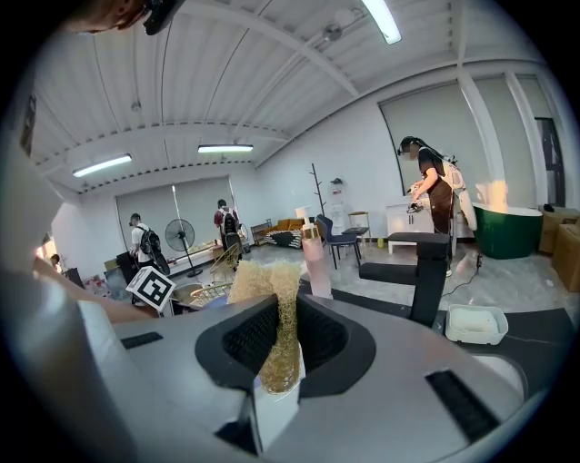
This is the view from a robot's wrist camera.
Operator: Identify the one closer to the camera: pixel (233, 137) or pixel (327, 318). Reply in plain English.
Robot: pixel (327, 318)
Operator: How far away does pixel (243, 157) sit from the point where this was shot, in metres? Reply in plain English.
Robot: Roughly 3.85 meters.
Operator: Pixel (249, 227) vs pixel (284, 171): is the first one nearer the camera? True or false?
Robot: false
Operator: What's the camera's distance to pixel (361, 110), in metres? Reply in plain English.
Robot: Estimated at 1.87 meters.
